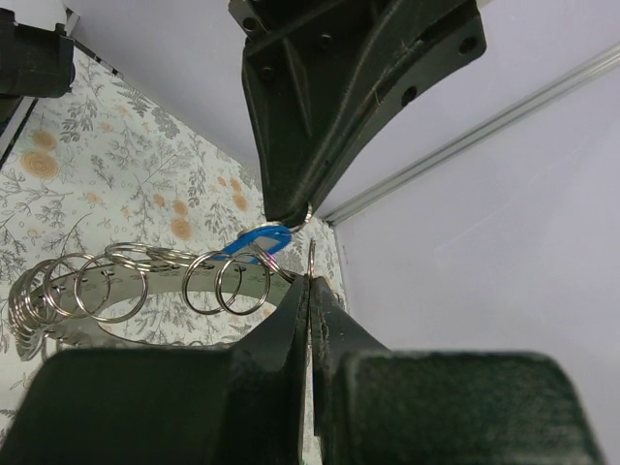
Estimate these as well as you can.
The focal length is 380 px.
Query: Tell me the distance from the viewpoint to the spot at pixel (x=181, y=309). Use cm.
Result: 52.6 centimeters from the camera.
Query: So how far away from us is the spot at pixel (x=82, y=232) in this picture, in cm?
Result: Around 45.9 centimeters.
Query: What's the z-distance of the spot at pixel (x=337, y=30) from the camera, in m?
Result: Looks like 0.162 meters.
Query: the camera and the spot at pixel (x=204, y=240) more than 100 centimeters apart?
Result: Nope.
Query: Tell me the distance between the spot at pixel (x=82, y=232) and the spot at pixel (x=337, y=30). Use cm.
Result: I'd say 42.5 centimeters.
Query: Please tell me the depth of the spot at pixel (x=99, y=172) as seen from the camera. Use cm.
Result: Close to 51.8 centimeters.
